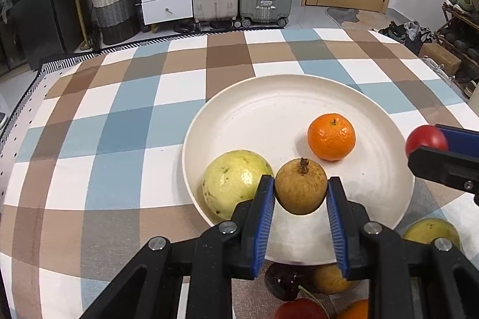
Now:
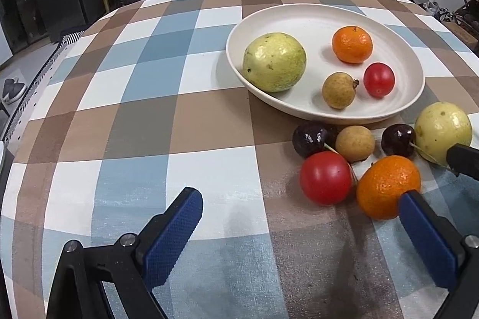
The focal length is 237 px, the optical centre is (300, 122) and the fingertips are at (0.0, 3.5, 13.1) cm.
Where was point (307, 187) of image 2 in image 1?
out of view
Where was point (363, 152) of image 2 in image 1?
[341, 289]
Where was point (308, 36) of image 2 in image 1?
[281, 118]
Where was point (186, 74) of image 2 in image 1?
[145, 179]
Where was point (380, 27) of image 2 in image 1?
[363, 100]
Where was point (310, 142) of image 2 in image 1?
[284, 285]
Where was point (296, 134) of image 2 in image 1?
[268, 275]
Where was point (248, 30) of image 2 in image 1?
[210, 120]
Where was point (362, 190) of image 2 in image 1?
out of view
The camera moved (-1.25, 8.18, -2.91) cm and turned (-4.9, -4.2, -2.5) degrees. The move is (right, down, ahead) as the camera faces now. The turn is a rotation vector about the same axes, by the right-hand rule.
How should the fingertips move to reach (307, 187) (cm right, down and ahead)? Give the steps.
In image 1: out of view, so can't triangulate
Estimated depth ≈ 14.0 cm
Right of the camera ≈ 0.4 cm
Down from the camera ≈ 4.0 cm
Offset = (right, down, depth) - fingertips = (0.4, 4.0, 14.0) - (0.0, 3.5, 13.1) = (0.4, 0.5, 0.9) cm
Between the fingers? maybe
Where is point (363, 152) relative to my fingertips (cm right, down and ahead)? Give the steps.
In image 1: (341, 289)
Lens distortion: too large to triangulate
Estimated depth ≈ 16.1 cm
Right of the camera = (x - centre x) * depth / focal length = (363 - 300) * 16.1 / 237 = 4.3 cm
Down from the camera = (y - centre y) * depth / focal length = (152 - 122) * 16.1 / 237 = 2.0 cm
Offset = (right, down, depth) - fingertips = (4.3, 2.0, 16.1) - (0.0, 3.5, 13.1) = (4.3, -1.5, 3.0) cm
Between the fingers? no
